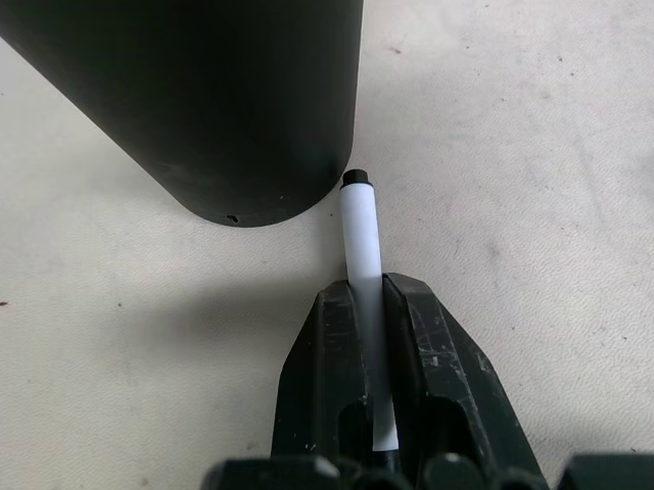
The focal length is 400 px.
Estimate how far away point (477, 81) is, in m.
0.131
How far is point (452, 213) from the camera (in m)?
0.112
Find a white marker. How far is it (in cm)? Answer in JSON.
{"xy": [358, 230], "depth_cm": 10.4}
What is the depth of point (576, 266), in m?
0.105
